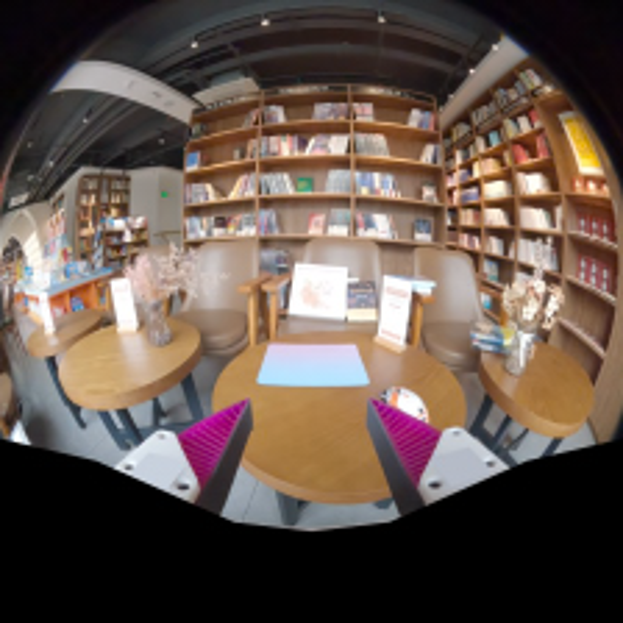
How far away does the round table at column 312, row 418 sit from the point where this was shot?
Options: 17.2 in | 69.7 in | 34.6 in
17.2 in
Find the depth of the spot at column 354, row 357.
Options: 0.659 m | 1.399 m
0.659 m
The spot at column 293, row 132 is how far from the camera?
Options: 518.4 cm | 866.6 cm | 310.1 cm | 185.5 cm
185.5 cm
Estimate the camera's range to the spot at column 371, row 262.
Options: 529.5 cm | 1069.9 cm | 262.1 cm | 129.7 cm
129.7 cm
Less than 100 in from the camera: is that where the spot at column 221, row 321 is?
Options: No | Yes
Yes
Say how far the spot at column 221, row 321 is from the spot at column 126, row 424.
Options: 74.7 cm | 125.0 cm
74.7 cm
